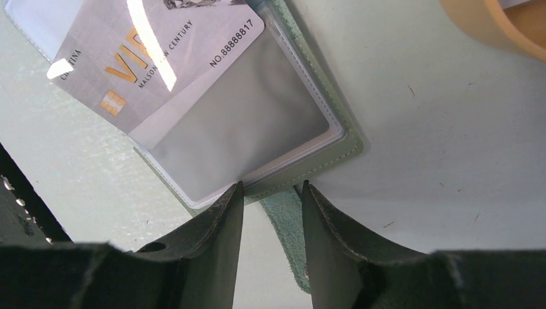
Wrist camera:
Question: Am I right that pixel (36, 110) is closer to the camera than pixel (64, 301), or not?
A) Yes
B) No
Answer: B

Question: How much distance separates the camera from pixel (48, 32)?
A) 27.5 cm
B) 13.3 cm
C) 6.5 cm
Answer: B

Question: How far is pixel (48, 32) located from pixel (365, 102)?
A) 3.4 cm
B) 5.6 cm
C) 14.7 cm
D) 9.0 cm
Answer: C

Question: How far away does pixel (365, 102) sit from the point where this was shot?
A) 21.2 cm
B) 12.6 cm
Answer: B

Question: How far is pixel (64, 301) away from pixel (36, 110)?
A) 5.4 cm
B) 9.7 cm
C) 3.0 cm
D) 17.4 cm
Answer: D

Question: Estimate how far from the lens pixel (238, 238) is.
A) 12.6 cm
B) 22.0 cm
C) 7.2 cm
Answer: A

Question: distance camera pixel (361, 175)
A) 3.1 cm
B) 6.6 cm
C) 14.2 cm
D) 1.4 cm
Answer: C

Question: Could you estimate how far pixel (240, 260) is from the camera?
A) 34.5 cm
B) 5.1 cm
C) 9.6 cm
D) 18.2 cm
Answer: D

